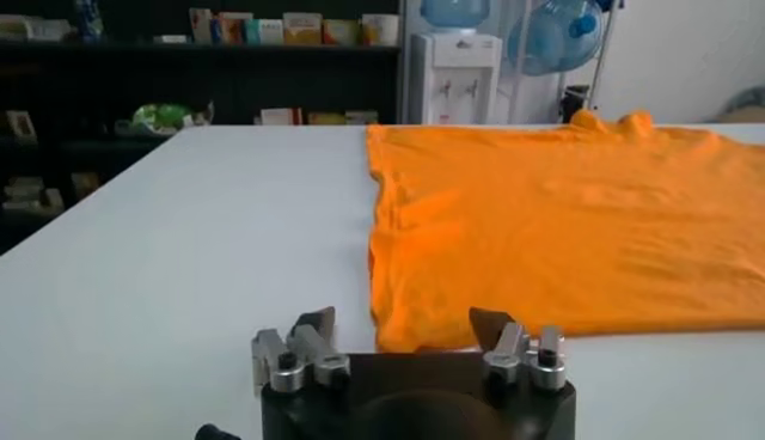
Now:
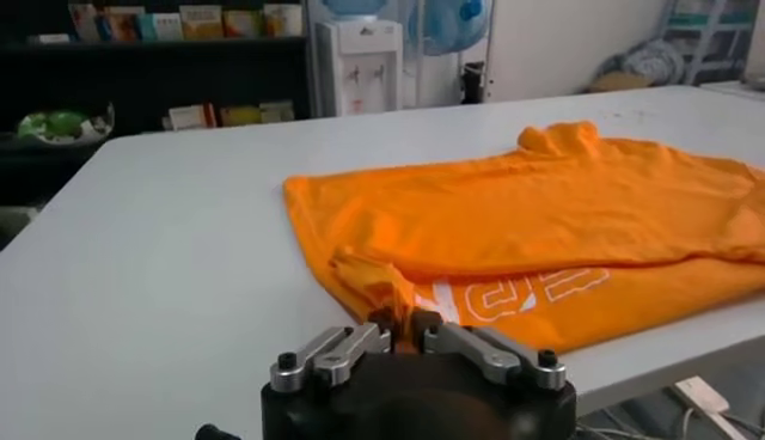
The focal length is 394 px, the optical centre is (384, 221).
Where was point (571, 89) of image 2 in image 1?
[692, 120]
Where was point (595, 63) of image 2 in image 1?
[726, 97]
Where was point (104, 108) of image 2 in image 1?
[205, 105]
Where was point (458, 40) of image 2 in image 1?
[563, 58]
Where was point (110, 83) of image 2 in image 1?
[214, 81]
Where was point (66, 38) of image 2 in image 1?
[183, 39]
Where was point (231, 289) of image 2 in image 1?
[259, 315]
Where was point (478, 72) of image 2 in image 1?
[581, 96]
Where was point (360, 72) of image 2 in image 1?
[451, 86]
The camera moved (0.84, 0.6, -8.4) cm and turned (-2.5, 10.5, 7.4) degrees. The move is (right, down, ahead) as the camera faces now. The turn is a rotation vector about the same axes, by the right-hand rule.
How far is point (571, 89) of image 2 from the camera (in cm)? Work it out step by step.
Same point in image 1: (692, 120)
Lens distortion: small
With the camera's turn undone = (692, 120) rotated by (2.5, -10.5, -7.4) degrees = (578, 83)
Disparity in x = 578 - 571 = 7 px, too small to triangulate
Estimated depth ~ 236.1 cm
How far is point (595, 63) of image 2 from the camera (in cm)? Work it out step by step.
Same point in image 1: (726, 97)
Lens distortion: small
With the camera's turn undone = (726, 97) rotated by (2.5, -10.5, -7.4) degrees = (603, 60)
Disparity in x = 603 - 595 = 8 px, too small to triangulate
Estimated depth ~ 232.3 cm
